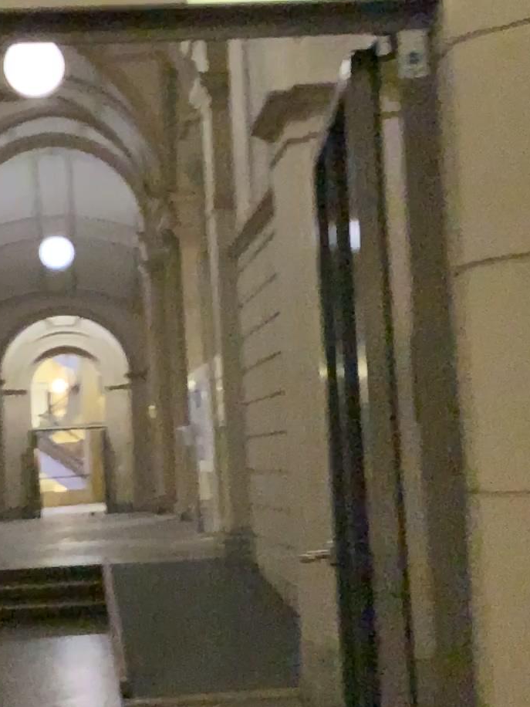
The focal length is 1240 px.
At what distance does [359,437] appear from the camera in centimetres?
280

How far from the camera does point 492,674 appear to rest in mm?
2232

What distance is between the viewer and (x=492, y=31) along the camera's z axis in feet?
7.35

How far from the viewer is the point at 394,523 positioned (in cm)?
272

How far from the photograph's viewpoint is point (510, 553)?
2202 millimetres

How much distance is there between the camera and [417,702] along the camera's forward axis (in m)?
2.43

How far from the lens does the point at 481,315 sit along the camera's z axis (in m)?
2.29

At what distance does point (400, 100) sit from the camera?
250 centimetres
